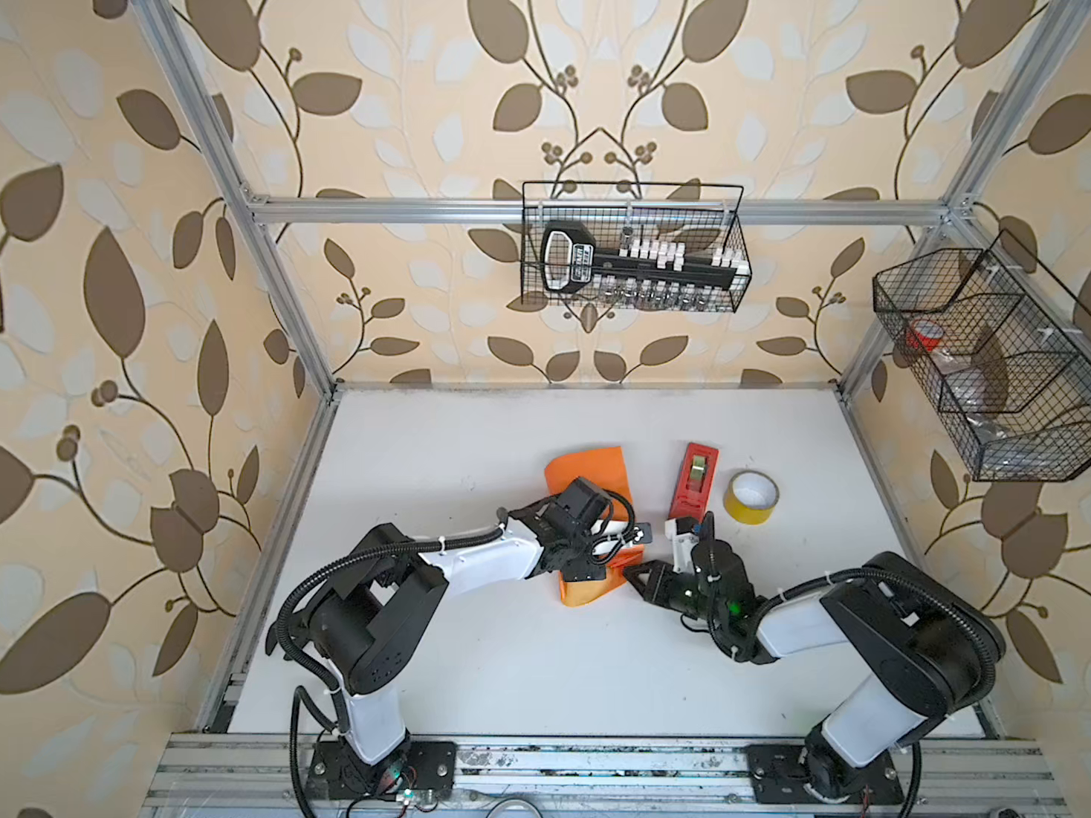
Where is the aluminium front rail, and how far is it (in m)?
(192, 772), 0.771 m
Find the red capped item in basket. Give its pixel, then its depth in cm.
(919, 332), 88.3 cm
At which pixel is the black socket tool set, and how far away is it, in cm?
(640, 272), 85.7 cm
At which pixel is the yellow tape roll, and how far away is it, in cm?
(750, 496), 103.1 cm
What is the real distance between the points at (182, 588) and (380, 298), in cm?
61.9
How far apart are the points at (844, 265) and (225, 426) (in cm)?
114.1
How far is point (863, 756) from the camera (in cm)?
61.1
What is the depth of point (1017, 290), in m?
0.77
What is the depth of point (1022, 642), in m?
0.81
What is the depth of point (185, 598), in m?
0.81
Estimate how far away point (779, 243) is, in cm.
98.6
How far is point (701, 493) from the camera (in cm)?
99.2
